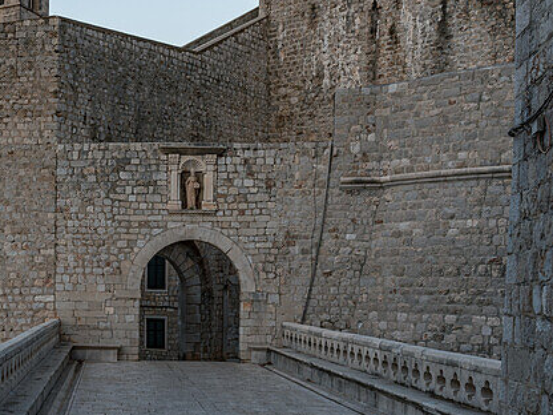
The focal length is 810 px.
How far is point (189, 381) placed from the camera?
489 inches

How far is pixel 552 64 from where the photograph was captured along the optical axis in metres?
4.63

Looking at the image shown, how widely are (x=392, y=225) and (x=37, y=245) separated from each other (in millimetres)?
7041

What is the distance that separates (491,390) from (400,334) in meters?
6.83

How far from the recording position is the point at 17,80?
1688 centimetres

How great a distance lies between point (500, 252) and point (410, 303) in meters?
1.78

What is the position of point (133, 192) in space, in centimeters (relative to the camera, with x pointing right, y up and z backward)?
(-289, 30, -1599)

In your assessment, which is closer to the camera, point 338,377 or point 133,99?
point 338,377

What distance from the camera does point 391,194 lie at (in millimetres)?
15055

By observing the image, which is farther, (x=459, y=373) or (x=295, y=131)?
(x=295, y=131)

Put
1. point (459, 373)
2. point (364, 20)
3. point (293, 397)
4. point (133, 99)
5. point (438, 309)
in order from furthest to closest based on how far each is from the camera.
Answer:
point (364, 20)
point (133, 99)
point (438, 309)
point (293, 397)
point (459, 373)

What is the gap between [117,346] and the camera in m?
15.7

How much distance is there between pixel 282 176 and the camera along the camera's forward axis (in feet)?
52.6

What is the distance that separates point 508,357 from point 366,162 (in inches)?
412

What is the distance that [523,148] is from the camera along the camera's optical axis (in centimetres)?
501

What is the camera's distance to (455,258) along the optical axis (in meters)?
14.1

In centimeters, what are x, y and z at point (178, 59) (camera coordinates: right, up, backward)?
(-251, 375, -2037)

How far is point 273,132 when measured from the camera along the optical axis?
24.1m

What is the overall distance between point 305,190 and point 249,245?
1518 millimetres

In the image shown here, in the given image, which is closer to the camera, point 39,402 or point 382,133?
point 39,402

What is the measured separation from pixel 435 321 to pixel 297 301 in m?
2.95

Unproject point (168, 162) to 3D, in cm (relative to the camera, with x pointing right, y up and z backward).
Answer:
(-217, 88, -1590)

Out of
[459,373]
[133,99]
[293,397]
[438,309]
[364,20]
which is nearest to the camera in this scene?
[459,373]
